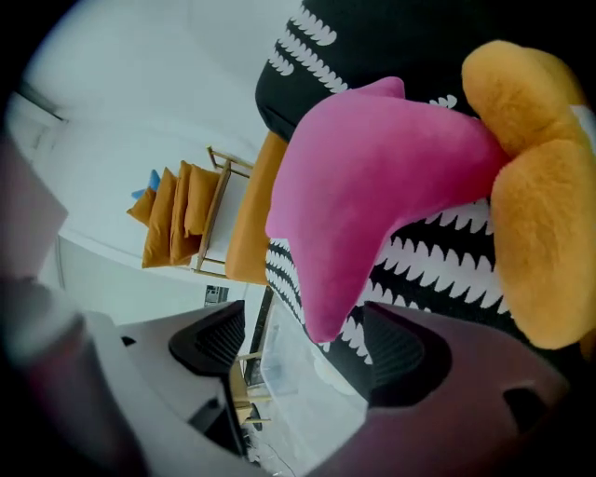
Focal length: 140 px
1. What depth would a depth sensor at the camera report for the spot at (268, 309), in centimetres? Leave out the unit.
131
2. How far away does the spot at (264, 157) sit from the point where this was shot, in centimetres? Leave out the unit.
44
3. Tell me how far into the scene the spot at (217, 132) sits, measured from the camera. Give it in centimetres. Leave out the unit.
68
4. Is the separation between the spot at (259, 293) and the camera under 200 cm? True or false?
true
5. Would you say the spot at (386, 263) or the spot at (231, 353) is farther from the camera?
spot at (386, 263)
6. Give the depth of the spot at (261, 123) relative to the camera. Give it in centimetres. Leave out the unit.
56
7. Measure the straight-line distance from the spot at (386, 263) to the spot at (259, 293). Give it in centimetres. Leave out the unit.
128
8. Compute the norm of the vector from the spot at (231, 353) to the spot at (268, 309). Give it in centimetres. Leave out the unit.
144
